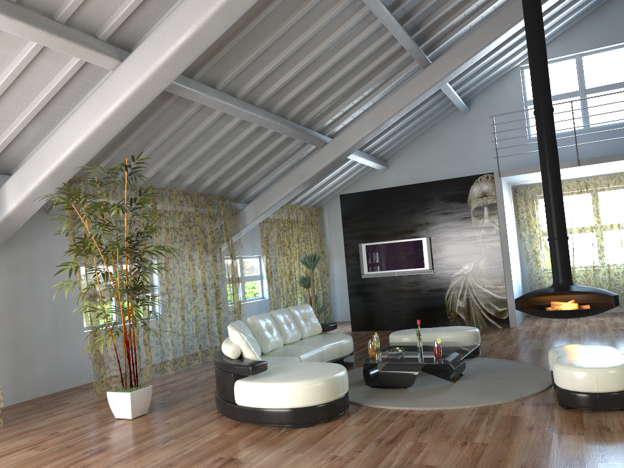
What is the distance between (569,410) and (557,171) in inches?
136

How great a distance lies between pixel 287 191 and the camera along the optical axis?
29.6 ft

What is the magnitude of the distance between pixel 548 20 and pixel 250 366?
8.30 metres

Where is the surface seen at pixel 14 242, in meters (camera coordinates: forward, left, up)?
(6.43, 3.54, -0.11)

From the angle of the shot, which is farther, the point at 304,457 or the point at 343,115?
the point at 343,115

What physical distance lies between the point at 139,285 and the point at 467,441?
11.3ft

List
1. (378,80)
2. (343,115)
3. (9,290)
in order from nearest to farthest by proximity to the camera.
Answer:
(9,290)
(378,80)
(343,115)

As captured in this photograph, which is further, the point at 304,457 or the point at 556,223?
the point at 556,223

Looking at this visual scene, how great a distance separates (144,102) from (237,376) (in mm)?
2621

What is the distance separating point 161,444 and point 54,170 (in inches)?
109

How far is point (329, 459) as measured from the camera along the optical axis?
361 cm

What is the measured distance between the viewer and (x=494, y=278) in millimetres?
9069

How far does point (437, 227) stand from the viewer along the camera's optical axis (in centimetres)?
950

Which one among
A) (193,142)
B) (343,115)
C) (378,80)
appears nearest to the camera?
(193,142)

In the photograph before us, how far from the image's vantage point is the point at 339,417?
4.58m

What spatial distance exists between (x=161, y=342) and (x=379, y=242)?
4.43 meters

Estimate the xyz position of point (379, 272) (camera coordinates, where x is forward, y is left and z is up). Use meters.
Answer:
(9.90, -1.25, -0.71)

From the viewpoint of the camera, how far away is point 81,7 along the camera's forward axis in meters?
4.41

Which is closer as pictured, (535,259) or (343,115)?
(343,115)

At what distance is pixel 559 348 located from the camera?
4.88 metres

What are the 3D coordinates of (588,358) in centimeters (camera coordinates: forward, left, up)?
(435, -222, -100)

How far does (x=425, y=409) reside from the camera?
458 cm

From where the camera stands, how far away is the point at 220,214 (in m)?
13.5
